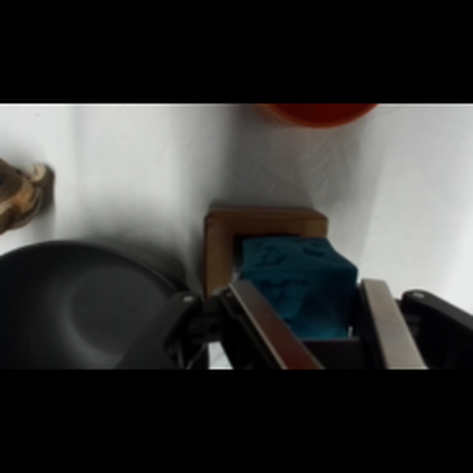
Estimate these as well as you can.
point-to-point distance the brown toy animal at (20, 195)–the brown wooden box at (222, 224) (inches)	5.6
